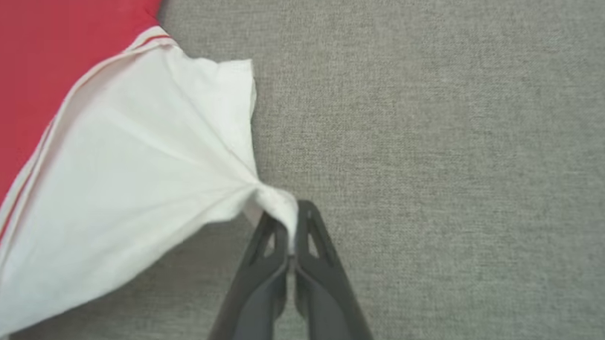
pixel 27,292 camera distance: 0.131 m
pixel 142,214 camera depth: 0.134 m
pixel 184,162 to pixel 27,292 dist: 0.078 m
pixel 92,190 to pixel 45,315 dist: 0.051 m
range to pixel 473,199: 0.146 m
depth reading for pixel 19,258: 0.137 m
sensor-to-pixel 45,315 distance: 0.131 m
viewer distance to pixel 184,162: 0.142 m
